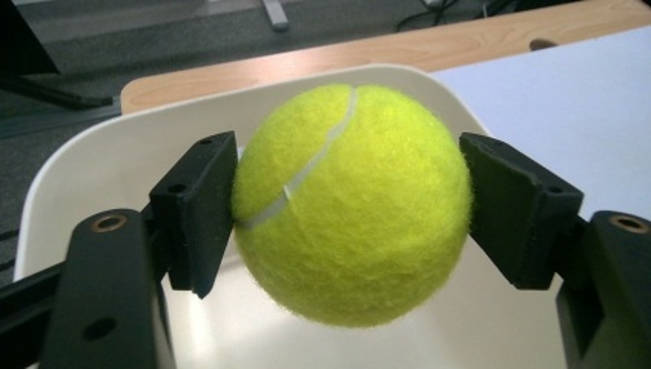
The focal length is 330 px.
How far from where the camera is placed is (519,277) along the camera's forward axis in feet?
0.275

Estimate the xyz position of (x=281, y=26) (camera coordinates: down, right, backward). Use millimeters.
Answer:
(-682, -188, -1438)

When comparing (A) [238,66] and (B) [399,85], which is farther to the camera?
(A) [238,66]

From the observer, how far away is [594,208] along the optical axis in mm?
309

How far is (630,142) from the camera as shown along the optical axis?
14.15 inches

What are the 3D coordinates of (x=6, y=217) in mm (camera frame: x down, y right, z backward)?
(94, -905, -942)

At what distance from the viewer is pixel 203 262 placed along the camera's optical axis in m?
0.082

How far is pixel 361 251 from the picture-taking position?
79 millimetres

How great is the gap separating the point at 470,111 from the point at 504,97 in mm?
268

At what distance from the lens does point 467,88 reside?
37.6 centimetres

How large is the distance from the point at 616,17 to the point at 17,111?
1.627m

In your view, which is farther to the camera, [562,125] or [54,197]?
[562,125]

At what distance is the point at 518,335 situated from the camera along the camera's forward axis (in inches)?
6.73

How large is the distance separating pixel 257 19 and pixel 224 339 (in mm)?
1545

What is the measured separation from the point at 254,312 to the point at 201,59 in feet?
4.324

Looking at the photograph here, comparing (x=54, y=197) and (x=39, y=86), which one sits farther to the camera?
(x=39, y=86)

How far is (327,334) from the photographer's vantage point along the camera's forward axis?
0.238 metres

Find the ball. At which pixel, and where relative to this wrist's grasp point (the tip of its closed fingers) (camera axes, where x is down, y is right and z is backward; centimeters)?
[353,203], offset (0.9, 0.2, 3.0)
